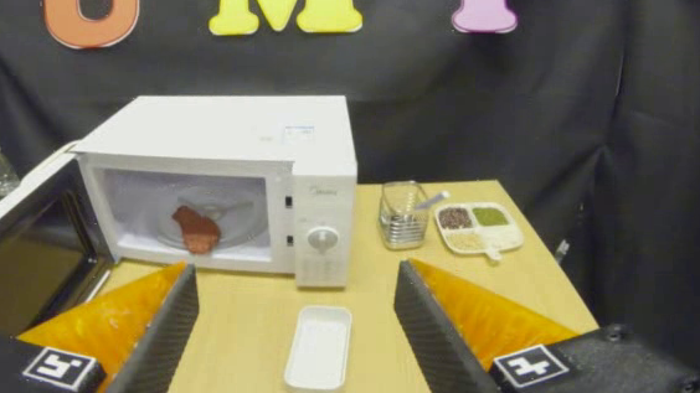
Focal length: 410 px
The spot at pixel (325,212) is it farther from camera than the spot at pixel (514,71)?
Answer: Nope.
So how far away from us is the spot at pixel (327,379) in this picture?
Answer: About 453 mm.
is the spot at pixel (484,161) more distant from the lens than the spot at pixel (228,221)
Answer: Yep.
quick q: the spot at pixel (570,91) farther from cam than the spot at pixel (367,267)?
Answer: Yep.
